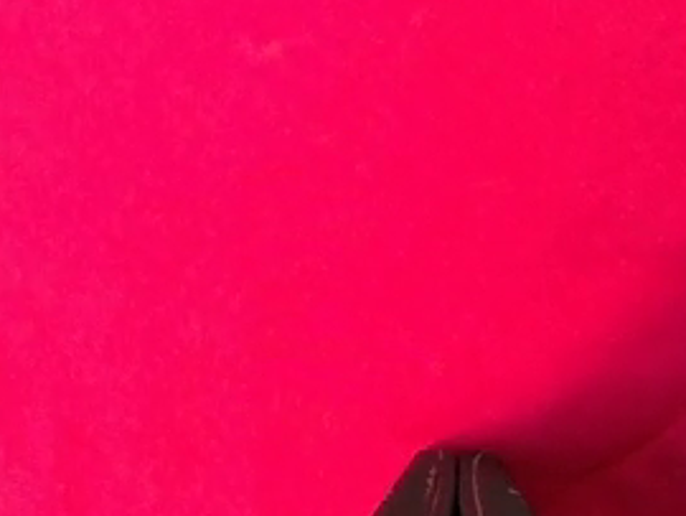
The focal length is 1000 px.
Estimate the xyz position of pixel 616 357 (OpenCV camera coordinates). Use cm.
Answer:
(4.0, 1.4, 14.1)

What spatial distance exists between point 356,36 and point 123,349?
0.070 meters

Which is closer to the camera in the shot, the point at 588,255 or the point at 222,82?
the point at 588,255

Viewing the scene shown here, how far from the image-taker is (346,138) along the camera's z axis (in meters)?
0.165

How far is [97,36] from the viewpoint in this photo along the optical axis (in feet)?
0.620

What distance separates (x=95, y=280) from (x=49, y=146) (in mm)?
27

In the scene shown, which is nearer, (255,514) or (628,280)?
(628,280)

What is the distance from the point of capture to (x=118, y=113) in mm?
186

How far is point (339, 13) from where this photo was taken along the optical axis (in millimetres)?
166

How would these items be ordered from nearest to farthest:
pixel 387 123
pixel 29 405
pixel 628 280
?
pixel 628 280, pixel 387 123, pixel 29 405

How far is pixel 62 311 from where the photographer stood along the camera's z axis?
0.626 feet

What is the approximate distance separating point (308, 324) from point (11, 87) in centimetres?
7.7

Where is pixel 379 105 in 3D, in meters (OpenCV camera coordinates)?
(0.006, -0.024, 0.162)

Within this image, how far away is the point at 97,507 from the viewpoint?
18.6 cm

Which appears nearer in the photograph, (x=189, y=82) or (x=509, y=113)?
(x=509, y=113)

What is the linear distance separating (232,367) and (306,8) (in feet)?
0.200

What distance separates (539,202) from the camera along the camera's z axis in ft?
0.486

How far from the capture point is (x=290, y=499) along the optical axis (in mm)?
167

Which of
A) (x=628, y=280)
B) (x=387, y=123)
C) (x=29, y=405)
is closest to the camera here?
(x=628, y=280)

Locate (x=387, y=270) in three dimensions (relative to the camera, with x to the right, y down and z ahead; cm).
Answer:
(0.7, 0.2, 16.0)

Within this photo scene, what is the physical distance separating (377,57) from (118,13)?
0.173ft

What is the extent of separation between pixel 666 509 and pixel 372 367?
0.167 ft

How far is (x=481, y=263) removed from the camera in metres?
0.152
